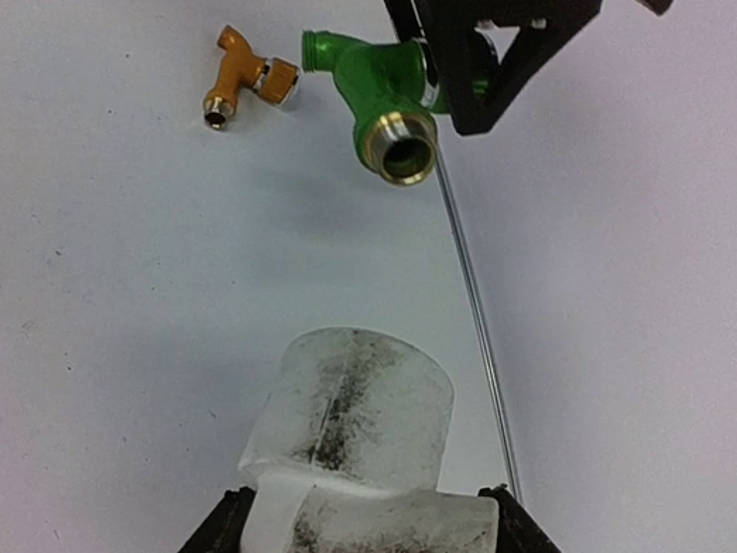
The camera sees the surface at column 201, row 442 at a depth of 29.0 cm.
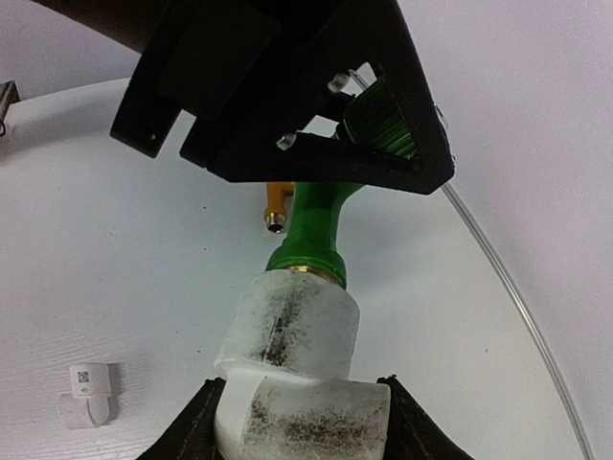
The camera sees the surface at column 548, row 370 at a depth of 35.8 cm.
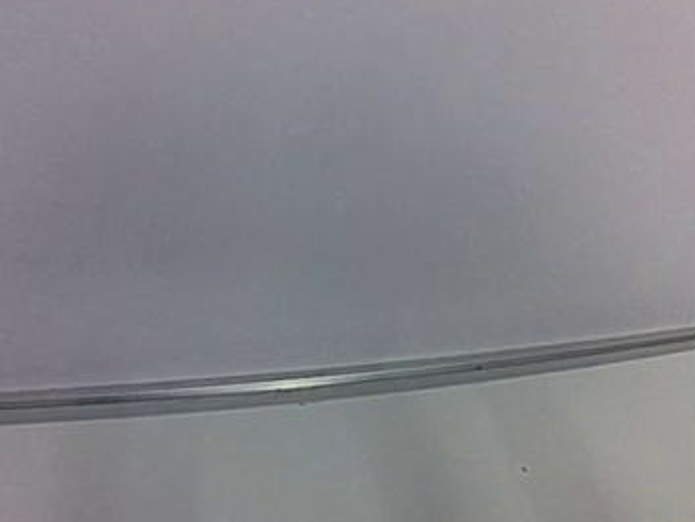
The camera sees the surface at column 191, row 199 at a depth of 47.7 cm.
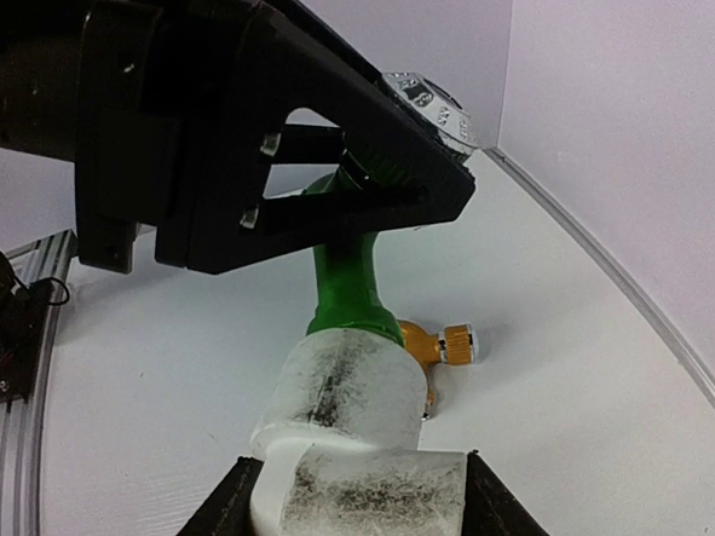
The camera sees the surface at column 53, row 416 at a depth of 36.7 cm.
